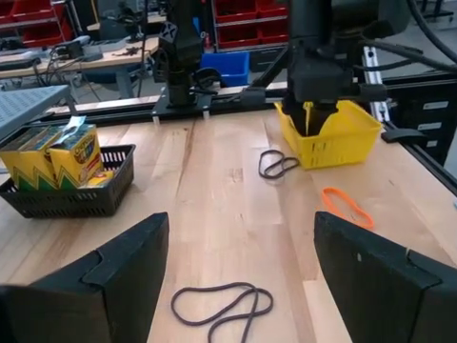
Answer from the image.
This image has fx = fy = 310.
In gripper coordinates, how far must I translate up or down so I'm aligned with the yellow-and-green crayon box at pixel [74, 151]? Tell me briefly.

Go 4 centimeters down.

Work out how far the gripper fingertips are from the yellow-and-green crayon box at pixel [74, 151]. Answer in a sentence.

The distance from the fingertips to the yellow-and-green crayon box at pixel [74, 151] is 31 centimeters.

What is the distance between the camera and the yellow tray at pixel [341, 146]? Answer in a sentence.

The estimated depth of the yellow tray from the camera is 40 centimeters.

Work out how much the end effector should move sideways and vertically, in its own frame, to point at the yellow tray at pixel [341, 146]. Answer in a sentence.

It's 15 centimeters right and 5 centimeters down in the gripper's frame.

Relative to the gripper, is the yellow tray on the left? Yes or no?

No.

